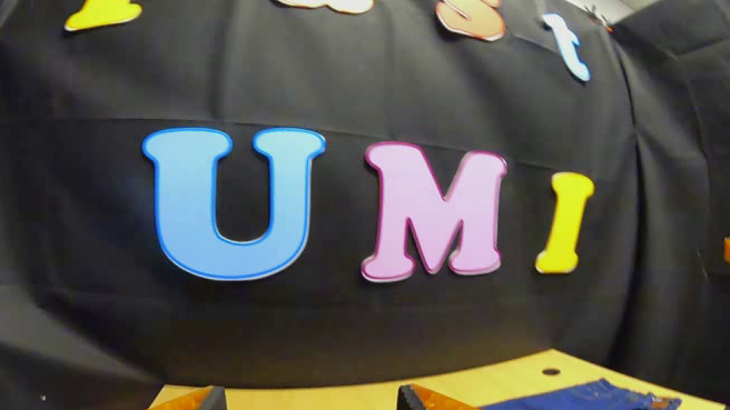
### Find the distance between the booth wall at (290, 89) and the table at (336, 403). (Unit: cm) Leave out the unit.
76.4

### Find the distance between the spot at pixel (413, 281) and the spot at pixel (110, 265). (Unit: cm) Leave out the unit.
62.5

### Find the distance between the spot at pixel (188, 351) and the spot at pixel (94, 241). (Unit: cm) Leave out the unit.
32.8

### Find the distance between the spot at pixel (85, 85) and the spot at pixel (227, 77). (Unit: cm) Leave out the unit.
32.0

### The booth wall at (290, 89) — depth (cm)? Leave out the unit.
67.3

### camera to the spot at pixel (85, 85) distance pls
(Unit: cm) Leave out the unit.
53.8

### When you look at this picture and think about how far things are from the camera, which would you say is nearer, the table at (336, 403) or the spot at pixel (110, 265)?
spot at pixel (110, 265)

